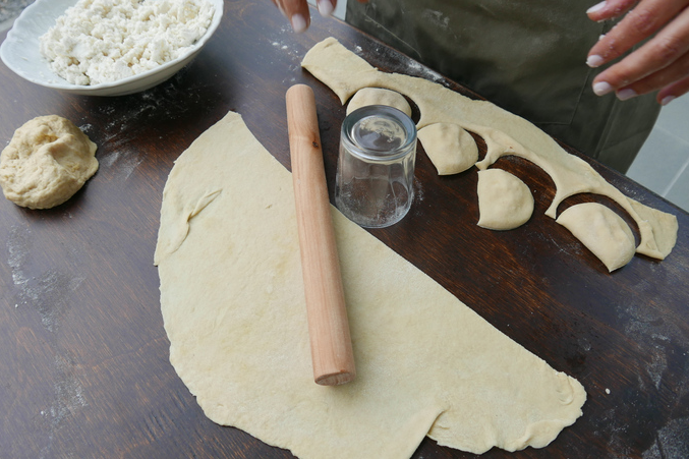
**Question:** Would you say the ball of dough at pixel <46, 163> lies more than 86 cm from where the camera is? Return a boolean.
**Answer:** false

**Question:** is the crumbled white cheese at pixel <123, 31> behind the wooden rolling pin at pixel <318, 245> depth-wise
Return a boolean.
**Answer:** true

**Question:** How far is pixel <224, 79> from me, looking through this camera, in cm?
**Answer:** approx. 64.1 cm

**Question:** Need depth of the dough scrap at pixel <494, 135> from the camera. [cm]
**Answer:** approx. 58.1 cm

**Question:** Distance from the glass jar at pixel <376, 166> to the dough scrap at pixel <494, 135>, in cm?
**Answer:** approx. 13.9 cm

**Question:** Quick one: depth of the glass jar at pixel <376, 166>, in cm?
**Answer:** approx. 52.4 cm

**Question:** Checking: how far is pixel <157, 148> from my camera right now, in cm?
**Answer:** approx. 58.9 cm

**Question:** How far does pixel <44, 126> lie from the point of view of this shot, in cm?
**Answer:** approx. 56.0 cm

